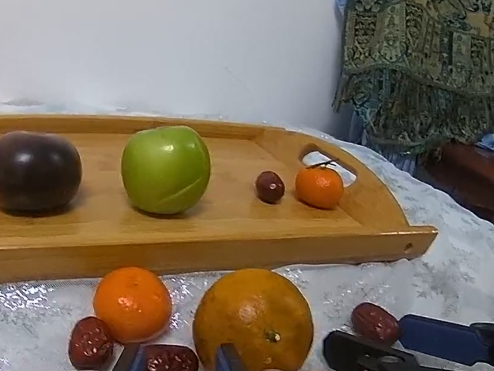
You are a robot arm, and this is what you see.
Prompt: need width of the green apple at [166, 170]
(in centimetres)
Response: 5.7cm

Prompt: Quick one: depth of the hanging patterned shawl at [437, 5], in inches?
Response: 27.8in

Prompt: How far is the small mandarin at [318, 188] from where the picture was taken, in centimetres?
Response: 34.2cm

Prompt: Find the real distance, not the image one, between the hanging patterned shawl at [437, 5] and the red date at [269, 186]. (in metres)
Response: 0.730m

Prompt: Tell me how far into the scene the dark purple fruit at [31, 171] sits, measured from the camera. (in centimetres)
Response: 25.6cm

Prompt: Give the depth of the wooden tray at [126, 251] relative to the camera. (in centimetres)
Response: 23.0cm

